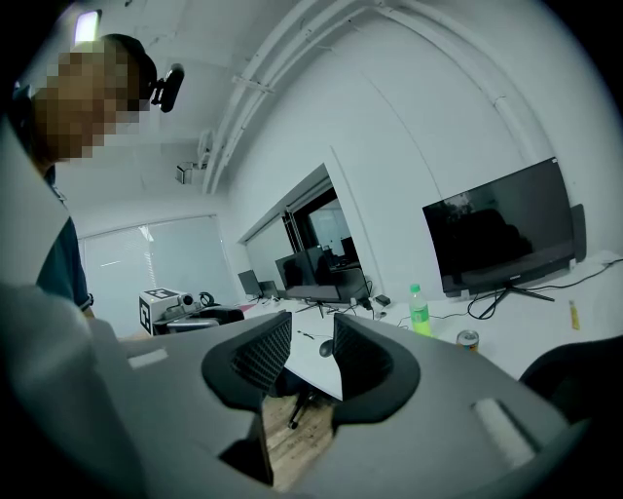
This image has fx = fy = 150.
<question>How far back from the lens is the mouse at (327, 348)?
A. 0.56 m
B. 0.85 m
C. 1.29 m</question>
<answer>A</answer>
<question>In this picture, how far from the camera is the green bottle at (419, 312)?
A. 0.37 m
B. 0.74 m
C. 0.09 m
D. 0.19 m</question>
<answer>A</answer>
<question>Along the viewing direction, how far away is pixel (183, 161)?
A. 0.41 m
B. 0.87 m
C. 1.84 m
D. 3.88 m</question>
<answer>C</answer>
